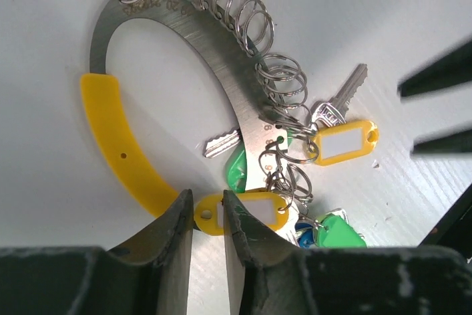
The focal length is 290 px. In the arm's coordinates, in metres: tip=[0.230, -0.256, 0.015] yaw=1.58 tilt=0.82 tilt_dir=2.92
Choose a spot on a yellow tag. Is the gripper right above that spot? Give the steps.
Yellow tag: pixel (262, 203)
Spot straight below the gripper: (207, 196)
Gap right in the picture ~ 0.029 m
Gap up in the picture ~ -0.004 m
Picture right, in the arm's axes = (cos(yaw), sin(yaw)) = (cos(1.58), sin(1.58)) = (-0.009, 1.000)
Picture up, in the arm's axes = (-sin(yaw), cos(yaw)) = (-1.000, -0.009)
Move = gap right * picture right + gap up * picture up = 0.029 * (-0.009, 1.000) + (-0.004) * (-1.000, -0.009) = (0.004, 0.029) m
Target = tip + move = (0.230, -0.256) + (0.004, 0.029) = (0.234, -0.227) m
Length of the move = sqrt(0.004**2 + 0.029**2) = 0.029 m
Lined up (within 0.02 m)? 0.029 >= 0.02, so no
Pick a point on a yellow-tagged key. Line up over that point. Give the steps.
Yellow-tagged key: pixel (347, 140)
Spot straight below the gripper: (207, 196)
Gap right in the picture ~ 0.087 m
Gap up in the picture ~ 0.028 m
Picture right, in the arm's axes = (cos(yaw), sin(yaw)) = (cos(1.58), sin(1.58)) = (-0.009, 1.000)
Picture up, in the arm's axes = (-sin(yaw), cos(yaw)) = (-1.000, -0.009)
Move = gap right * picture right + gap up * picture up = 0.087 * (-0.009, 1.000) + 0.028 * (-1.000, -0.009) = (-0.029, 0.087) m
Target = tip + move = (0.230, -0.256) + (-0.029, 0.087) = (0.201, -0.169) m
Length of the move = sqrt((-0.029)**2 + 0.087**2) = 0.092 m
Lined up before moving (within 0.02 m)? 0.092 >= 0.02, so no
